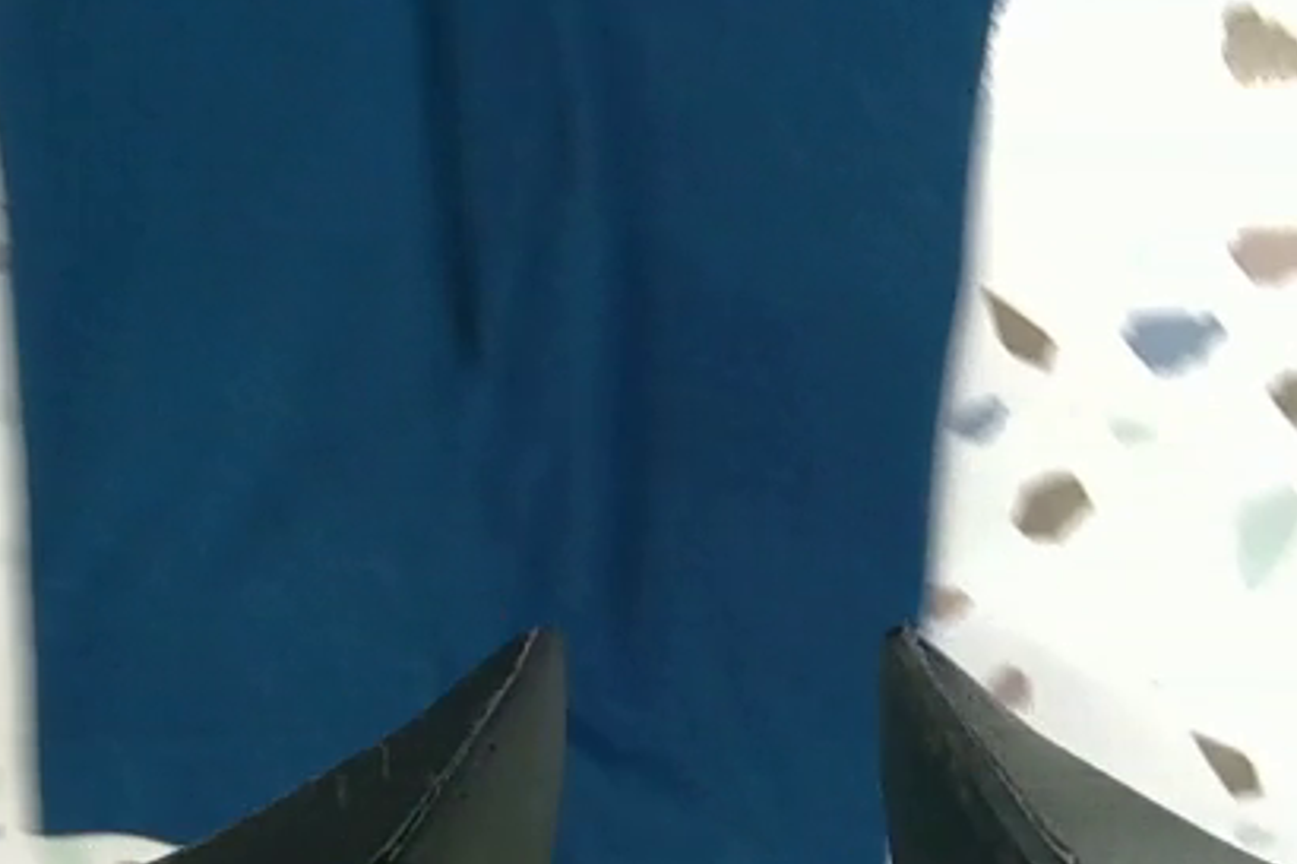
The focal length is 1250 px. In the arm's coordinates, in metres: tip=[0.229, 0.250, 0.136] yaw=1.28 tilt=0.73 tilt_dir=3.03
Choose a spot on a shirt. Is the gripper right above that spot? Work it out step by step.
Shirt: at (482, 210)
Going straight down, the gripper lands at: (812, 511)
Gap right in the picture ≈ -0.070 m
Gap up in the picture ≈ 0.063 m
Picture right, in the arm's axes = (cos(yaw), sin(yaw)) = (cos(1.28), sin(1.28)) = (0.287, 0.958)
Picture up, in the arm's axes = (-sin(yaw), cos(yaw)) = (-0.958, 0.287)
Move = gap right * picture right + gap up * picture up = -0.070 * (0.287, 0.958) + 0.063 * (-0.958, 0.287) = (-0.080, -0.049) m
Target = tip + move = (0.229, 0.250) + (-0.080, -0.049) = (0.149, 0.201) m
Distance to move = sqrt((-0.080)^2 + (-0.049)^2) = 0.094 m
Lined up (within 0.02 m)? 0.094 >= 0.02, so no
